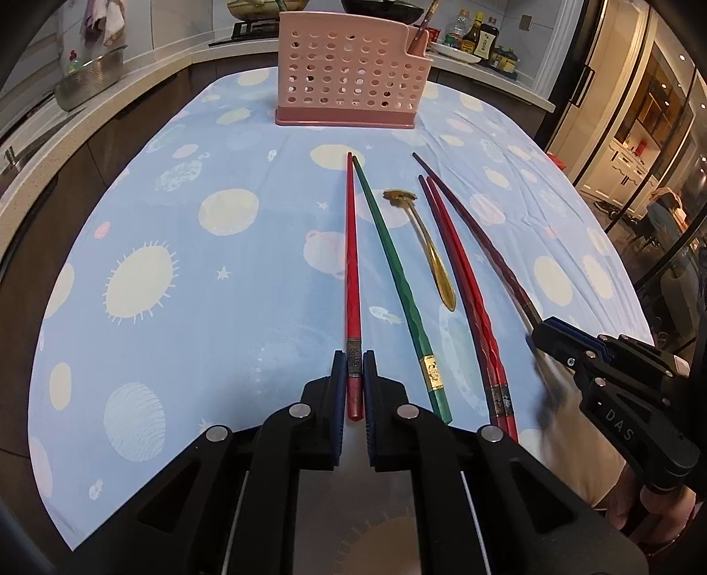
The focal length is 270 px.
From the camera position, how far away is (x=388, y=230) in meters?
0.20

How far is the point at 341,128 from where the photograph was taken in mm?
287

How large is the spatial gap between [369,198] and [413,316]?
107 millimetres

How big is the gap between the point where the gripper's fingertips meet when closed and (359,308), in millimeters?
37

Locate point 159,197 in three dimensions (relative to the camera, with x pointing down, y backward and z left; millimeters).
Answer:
(-80, -189, 175)

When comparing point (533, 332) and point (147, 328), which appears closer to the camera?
point (147, 328)

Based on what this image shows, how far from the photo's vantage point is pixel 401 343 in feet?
0.49

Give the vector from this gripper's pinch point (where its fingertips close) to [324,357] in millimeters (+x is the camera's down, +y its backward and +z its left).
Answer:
(2, -9, 15)

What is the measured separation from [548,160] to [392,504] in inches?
22.51

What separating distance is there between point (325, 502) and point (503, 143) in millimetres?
515

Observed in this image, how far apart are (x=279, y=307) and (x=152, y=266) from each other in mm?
103

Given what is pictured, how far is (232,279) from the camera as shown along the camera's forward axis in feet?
0.52

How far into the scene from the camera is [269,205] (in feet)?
0.65

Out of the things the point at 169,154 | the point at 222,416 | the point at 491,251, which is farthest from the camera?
the point at 169,154

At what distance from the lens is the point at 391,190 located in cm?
22.3

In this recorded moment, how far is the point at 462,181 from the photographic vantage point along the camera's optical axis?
0.26m

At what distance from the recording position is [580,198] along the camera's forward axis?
12.85 inches

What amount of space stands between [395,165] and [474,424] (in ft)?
0.77

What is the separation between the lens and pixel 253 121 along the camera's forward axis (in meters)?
0.28

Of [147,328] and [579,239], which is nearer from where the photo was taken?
[147,328]

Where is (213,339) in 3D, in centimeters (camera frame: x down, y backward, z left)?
(2.9, -13.5, 7.8)

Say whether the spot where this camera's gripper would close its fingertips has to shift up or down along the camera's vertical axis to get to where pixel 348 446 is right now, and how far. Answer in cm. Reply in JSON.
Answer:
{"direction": "down", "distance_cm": 4.2}

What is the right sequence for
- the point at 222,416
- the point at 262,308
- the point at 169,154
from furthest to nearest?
the point at 169,154 → the point at 262,308 → the point at 222,416

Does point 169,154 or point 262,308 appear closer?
point 262,308

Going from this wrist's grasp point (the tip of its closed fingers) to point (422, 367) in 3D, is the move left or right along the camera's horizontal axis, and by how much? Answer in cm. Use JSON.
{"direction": "right", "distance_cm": 3.8}

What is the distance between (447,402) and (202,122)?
406 mm

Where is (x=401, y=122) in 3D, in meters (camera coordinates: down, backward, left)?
(-0.218, -0.310, -0.064)
